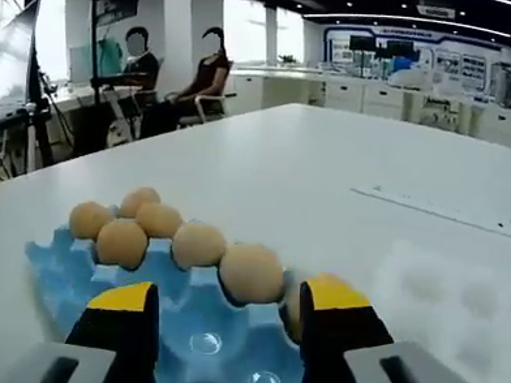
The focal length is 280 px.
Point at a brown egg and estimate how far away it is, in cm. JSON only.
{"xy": [200, 244], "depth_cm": 18.2}
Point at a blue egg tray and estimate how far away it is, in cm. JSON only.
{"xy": [228, 370], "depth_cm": 10.6}
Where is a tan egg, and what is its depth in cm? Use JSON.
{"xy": [121, 240], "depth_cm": 18.5}
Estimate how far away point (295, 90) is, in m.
3.48
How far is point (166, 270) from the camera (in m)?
0.18
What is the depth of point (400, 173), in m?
0.41
